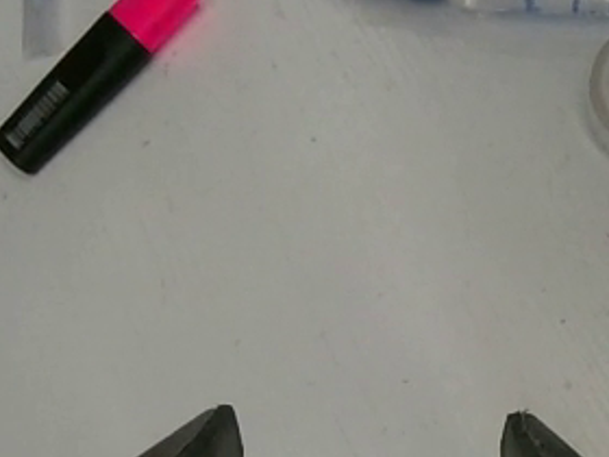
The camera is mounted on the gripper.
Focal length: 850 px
In the comparison between the spot at pixel [129, 72] and the spot at pixel [392, 301], the closer to the camera is the spot at pixel [392, 301].
Along the camera's viewing axis, the spot at pixel [314, 181] is 0.346 m out.
The spot at pixel [392, 301] and the spot at pixel [349, 196] are 0.046 m apart.
Seen from the camera, the spot at pixel [349, 196] lies at a depth of 0.340 m.
The spot at pixel [336, 212] lies at roughly 0.340 m from the camera.
Looking through the camera, the spot at pixel [436, 79] is about 0.346 m away.
Relative to the camera, the spot at pixel [53, 127] sits at a depth of 0.373 m.
